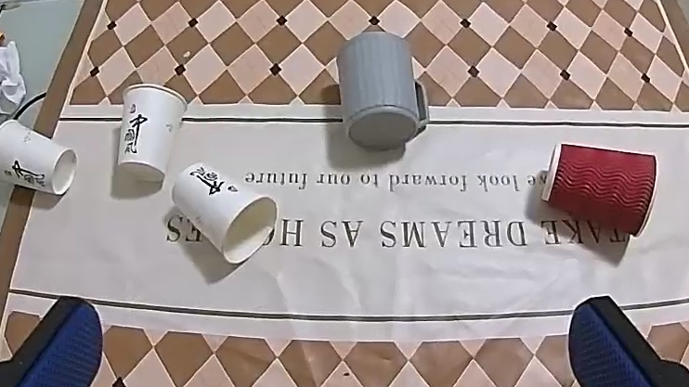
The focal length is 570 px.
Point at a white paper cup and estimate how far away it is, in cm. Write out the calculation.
Pixel: (237, 218)
Edge pixels: (189, 166), (263, 244)
Apparent size = sqrt((263 - 189)^2 + (244 - 166)^2) = 108 px
Actual size ≈ 11.0 cm
Depth = focal length * actual size / apparent size = 570 * 11.0 / 108 = 58.1 cm
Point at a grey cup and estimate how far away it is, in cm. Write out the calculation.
Pixel: (382, 93)
Edge pixels: (373, 30), (390, 148)
Apparent size = sqrt((390 - 373)^2 + (148 - 30)^2) = 119 px
Actual size ≈ 13.1 cm
Depth = focal length * actual size / apparent size = 570 * 13.1 / 119 = 62.7 cm
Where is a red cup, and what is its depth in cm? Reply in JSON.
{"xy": [593, 185], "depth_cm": 53.2}
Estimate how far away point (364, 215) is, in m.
0.592
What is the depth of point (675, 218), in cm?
57.1
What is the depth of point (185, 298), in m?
0.542
